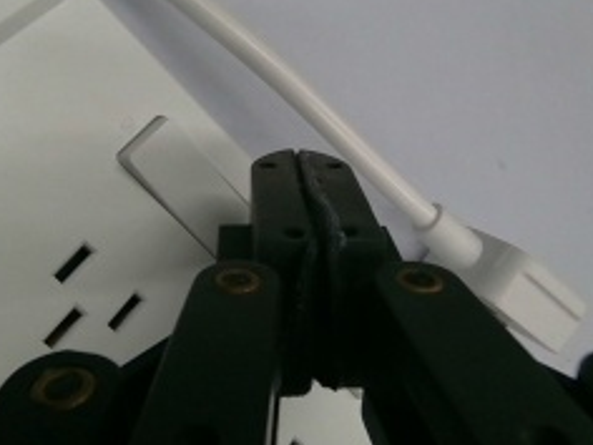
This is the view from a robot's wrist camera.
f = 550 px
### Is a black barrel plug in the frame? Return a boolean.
false

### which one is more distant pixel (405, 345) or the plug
the plug

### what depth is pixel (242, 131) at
14.6 centimeters

